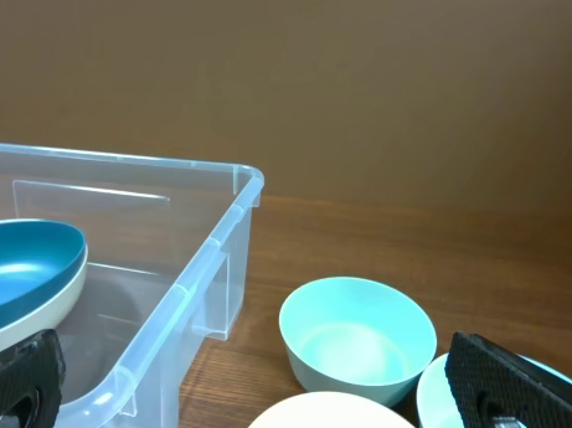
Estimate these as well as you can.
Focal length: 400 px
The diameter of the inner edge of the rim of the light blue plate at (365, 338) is 4.3 inches.
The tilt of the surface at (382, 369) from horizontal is 5 deg.
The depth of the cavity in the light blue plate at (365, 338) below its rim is 1.8 inches.
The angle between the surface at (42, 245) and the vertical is 39 deg.
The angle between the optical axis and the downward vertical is 63 deg.
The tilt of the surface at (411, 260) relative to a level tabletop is 0 deg.
